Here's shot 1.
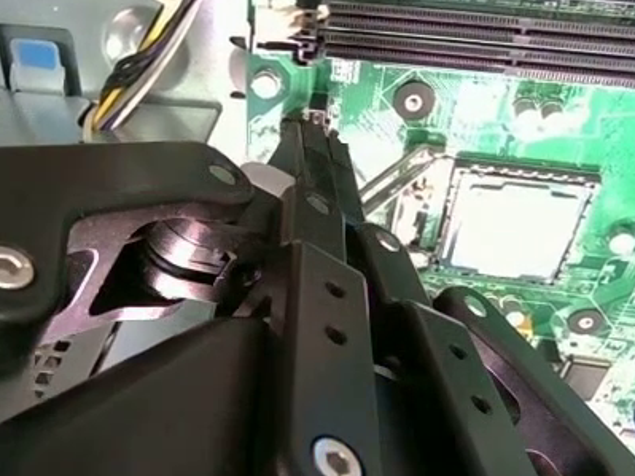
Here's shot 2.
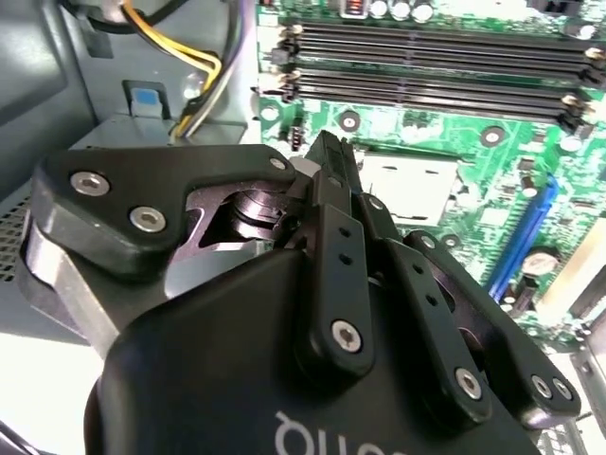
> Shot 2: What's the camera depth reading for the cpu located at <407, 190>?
~8.6 in.
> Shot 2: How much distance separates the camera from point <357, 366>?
~2.5 in.
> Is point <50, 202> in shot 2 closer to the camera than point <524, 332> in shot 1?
Yes.
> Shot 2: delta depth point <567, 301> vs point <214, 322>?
~7.0 in.
